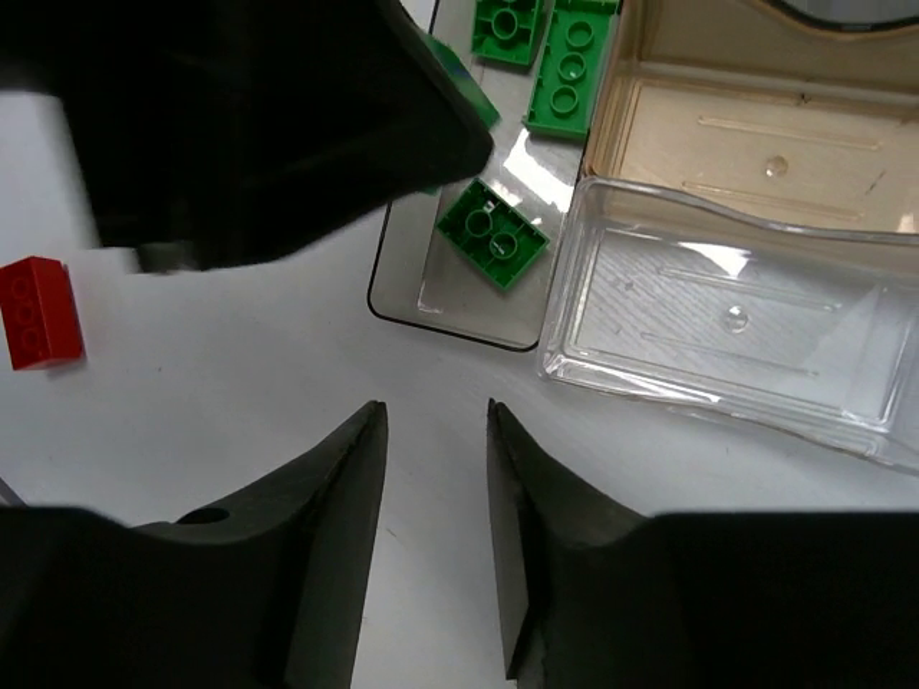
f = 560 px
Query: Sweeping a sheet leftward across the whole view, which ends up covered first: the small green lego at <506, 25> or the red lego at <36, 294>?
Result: the small green lego
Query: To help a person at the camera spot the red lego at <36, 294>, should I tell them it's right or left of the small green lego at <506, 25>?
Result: left
